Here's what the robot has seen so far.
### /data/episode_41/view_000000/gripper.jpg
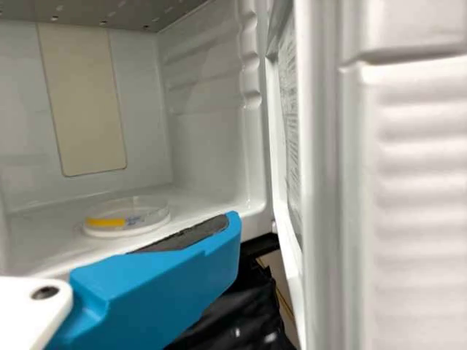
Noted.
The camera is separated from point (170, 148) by 55.6cm.
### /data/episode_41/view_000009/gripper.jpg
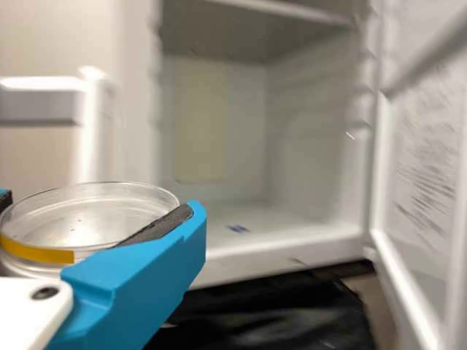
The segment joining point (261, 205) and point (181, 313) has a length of 28.9cm.
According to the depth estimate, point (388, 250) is 35.5cm from the camera.
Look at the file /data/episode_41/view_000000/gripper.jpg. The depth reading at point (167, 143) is 55.0cm.
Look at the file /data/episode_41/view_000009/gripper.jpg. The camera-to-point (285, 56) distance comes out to 58.1cm.
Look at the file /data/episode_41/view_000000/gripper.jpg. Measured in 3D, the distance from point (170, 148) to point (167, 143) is 1.0cm.
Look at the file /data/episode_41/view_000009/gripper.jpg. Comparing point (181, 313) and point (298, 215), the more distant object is point (298, 215).
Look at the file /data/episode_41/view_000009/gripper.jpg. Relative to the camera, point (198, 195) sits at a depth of 62.1cm.
